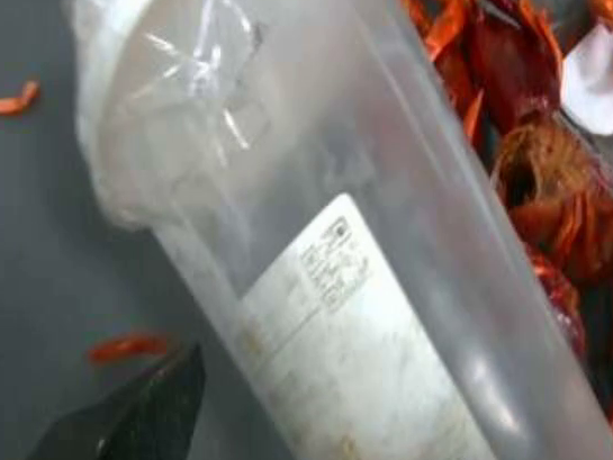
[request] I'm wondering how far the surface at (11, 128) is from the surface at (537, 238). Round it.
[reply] ~17 centimetres
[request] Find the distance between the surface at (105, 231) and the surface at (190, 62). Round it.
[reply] ~9 centimetres
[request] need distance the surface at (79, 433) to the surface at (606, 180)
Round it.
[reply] ~18 centimetres
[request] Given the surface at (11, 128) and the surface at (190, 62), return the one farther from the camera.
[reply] the surface at (11, 128)
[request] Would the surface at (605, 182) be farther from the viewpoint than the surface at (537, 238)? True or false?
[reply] true
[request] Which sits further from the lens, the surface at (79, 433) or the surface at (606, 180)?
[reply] the surface at (606, 180)
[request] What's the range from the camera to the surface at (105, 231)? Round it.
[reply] ~18 centimetres
